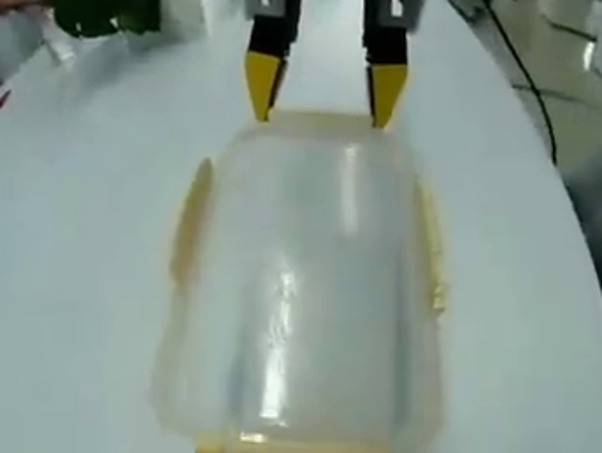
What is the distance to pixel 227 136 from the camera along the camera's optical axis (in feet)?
1.26

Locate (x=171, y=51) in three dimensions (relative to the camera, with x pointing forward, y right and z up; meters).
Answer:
(0.571, -0.218, 0.312)

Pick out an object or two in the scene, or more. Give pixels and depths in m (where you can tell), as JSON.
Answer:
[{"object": "white table", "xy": [34, 308], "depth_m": 0.278}, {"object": "clear plastic food container", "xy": [301, 299]}]

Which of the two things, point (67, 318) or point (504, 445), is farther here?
point (67, 318)

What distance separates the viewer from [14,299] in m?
0.29

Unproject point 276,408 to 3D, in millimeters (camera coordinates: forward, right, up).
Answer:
(171, -12, -90)

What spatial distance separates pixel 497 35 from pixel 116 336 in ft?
10.39

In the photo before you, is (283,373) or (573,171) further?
(573,171)

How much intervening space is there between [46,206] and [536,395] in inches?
19.95

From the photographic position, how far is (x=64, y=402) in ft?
0.72

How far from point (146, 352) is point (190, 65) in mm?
438

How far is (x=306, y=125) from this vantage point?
0.23 m

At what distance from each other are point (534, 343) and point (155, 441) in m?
0.27

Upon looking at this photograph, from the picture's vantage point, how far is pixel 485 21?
8.384 feet

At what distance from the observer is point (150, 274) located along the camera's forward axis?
0.934ft

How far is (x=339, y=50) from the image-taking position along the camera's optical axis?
491 millimetres

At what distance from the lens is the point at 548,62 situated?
2.15m

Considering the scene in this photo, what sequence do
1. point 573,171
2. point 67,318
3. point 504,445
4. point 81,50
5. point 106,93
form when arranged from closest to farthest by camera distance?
point 504,445 → point 67,318 → point 573,171 → point 106,93 → point 81,50
